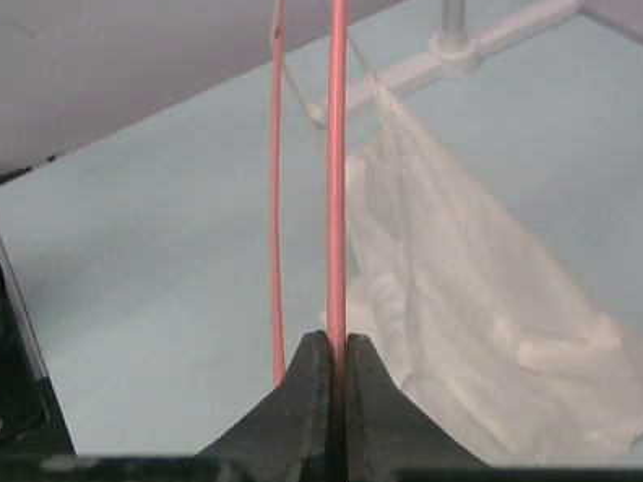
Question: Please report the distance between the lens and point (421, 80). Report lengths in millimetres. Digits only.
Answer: 712

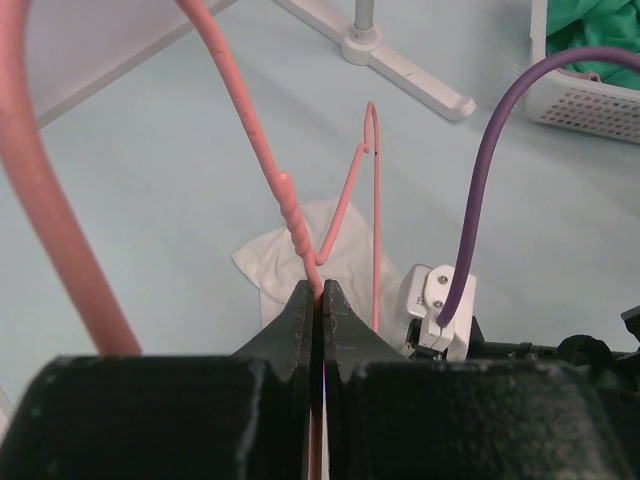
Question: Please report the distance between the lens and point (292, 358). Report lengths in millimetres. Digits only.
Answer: 77

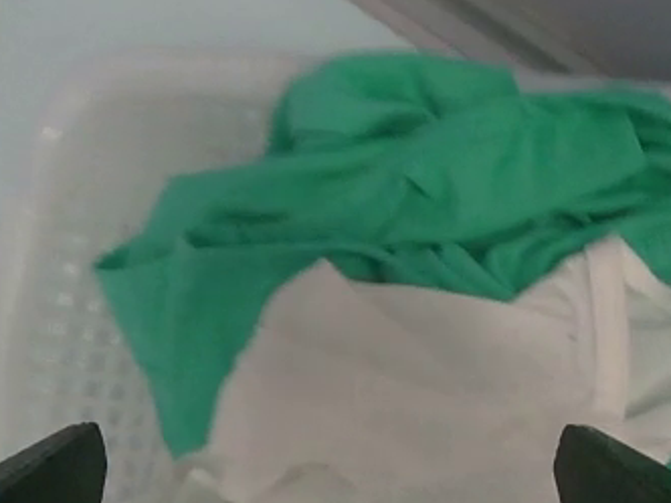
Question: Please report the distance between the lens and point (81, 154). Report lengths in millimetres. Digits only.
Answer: 270

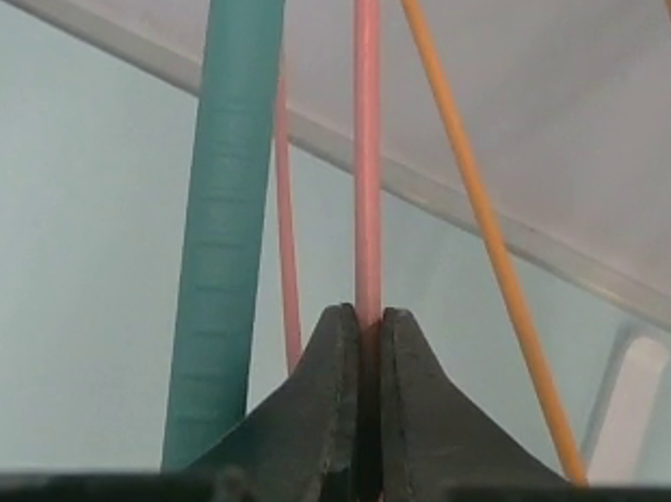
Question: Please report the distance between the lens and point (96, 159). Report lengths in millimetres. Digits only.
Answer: 627

